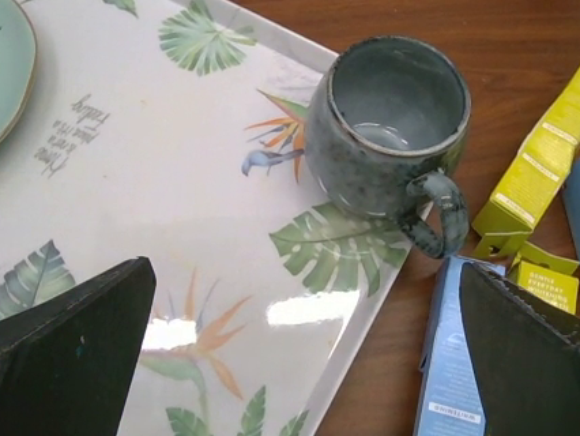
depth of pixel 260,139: 0.368 metres
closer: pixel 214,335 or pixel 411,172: pixel 411,172
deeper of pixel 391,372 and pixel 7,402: pixel 391,372
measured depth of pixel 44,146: 0.364 metres
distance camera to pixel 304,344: 0.316 metres
